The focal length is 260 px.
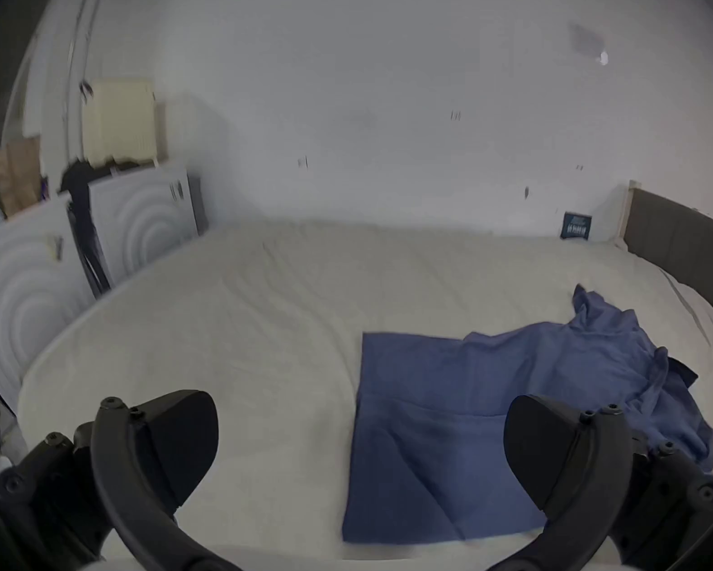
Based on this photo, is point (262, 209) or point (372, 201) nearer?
point (372, 201)

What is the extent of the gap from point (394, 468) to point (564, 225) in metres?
1.222

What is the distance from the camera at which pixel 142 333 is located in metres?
0.420

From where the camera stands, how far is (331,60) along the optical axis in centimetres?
77.1

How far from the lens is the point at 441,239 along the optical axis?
84.6 cm

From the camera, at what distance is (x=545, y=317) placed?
0.442 meters

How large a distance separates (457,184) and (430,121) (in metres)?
0.281

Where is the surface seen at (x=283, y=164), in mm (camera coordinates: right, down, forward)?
(-330, -535, 1037)

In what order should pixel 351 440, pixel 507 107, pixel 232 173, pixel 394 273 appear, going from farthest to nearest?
pixel 232 173 → pixel 507 107 → pixel 394 273 → pixel 351 440

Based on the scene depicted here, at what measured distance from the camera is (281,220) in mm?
1079

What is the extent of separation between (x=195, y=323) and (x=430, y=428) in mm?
462

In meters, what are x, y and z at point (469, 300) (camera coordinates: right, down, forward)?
(0.241, 0.035, 0.517)

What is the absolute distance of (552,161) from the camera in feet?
2.608

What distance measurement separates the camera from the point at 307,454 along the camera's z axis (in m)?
0.259

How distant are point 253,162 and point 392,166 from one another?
2.122 ft

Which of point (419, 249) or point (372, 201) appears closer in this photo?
point (419, 249)

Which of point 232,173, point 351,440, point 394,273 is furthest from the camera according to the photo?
point 232,173

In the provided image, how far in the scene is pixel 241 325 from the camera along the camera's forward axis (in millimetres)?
457

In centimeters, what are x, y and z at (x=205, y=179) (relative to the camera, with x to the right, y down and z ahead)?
(-80.9, -54.6, 113.7)

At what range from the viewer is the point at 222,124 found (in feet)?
3.206

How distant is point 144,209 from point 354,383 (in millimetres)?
1070

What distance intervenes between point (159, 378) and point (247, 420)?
18.8 centimetres

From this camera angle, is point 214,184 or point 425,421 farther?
point 214,184
